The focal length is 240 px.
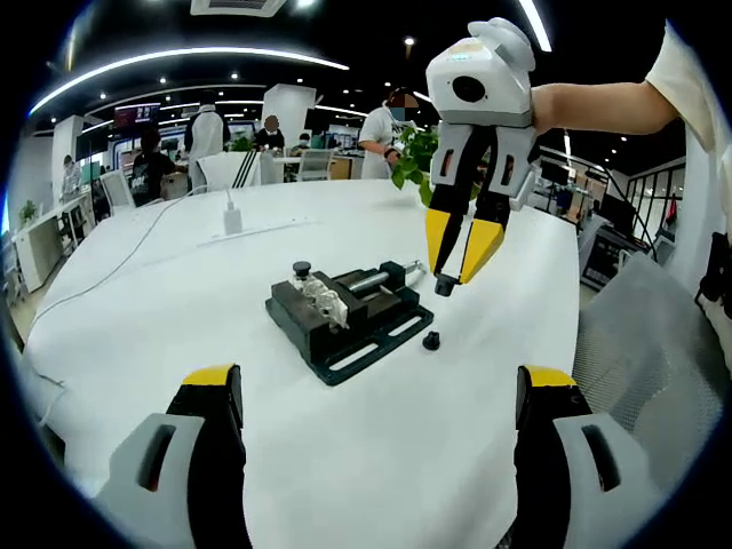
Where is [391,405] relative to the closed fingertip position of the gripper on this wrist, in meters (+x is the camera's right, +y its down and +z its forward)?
(0.010, 0.052, 0.052)

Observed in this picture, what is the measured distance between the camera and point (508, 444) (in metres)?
0.129

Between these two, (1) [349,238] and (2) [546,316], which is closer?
(2) [546,316]

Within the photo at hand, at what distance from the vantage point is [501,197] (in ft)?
0.478

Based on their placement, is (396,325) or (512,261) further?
(512,261)

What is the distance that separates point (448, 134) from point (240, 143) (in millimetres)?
3292

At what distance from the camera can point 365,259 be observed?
0.404 meters

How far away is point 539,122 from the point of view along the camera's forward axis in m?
0.139

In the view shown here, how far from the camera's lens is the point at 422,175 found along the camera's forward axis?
722 mm

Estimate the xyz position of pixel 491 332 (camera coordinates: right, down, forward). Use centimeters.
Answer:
(13.9, 8.0, 25.9)

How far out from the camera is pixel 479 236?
15.2 centimetres

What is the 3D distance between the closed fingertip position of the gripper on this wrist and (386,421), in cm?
7.1

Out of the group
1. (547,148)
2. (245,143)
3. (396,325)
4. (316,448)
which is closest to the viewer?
(316,448)

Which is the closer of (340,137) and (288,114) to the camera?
(288,114)

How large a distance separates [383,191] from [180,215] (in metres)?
0.821

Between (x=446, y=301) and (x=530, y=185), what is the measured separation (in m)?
0.202

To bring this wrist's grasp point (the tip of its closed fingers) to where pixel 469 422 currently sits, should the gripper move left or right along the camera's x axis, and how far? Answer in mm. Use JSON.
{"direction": "right", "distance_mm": 72}

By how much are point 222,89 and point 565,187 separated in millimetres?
7930

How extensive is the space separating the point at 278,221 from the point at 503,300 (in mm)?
497

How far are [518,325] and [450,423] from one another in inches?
7.25

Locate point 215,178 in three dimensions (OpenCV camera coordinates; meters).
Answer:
(-0.712, -0.385, 0.859)

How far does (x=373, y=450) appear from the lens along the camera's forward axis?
0.131 metres

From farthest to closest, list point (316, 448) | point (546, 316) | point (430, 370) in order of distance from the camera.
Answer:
point (546, 316) → point (430, 370) → point (316, 448)

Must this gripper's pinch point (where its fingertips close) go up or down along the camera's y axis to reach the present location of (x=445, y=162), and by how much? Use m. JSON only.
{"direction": "up", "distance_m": 0.140}

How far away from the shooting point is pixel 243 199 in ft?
2.369

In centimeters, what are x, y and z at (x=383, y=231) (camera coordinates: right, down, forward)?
(1.9, -7.5, 53.9)

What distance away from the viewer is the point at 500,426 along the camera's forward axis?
147 mm
